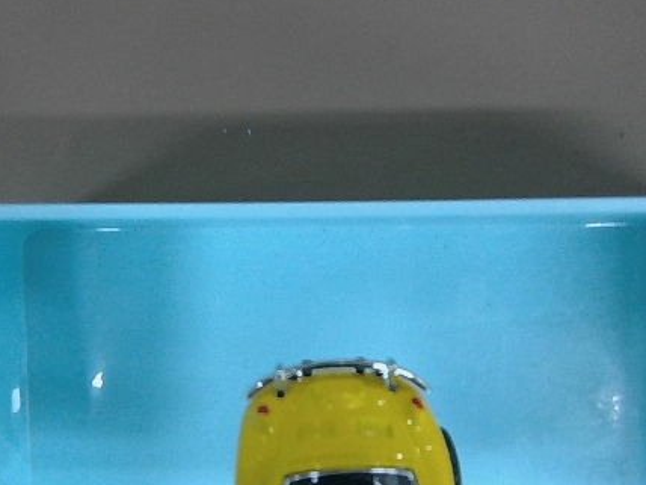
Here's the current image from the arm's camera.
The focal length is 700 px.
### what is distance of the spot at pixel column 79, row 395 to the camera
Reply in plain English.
It's about 307 millimeters away.

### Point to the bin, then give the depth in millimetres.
column 258, row 210, 200 millimeters

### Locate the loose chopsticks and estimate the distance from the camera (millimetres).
No loose chopsticks in view, so I can't say.

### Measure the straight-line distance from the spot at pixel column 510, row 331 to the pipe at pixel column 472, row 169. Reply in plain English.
I don't see the pipe anywhere in the frame.

